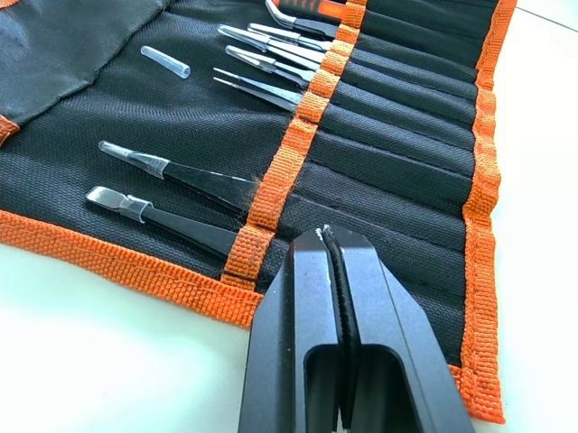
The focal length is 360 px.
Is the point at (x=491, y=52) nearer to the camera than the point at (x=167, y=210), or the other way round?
the point at (x=167, y=210)
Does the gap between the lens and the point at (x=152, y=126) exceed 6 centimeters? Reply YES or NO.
YES
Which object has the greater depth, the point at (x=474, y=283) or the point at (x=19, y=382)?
the point at (x=474, y=283)
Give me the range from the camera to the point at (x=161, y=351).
8.7 centimeters
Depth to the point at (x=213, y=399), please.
8.2 centimeters
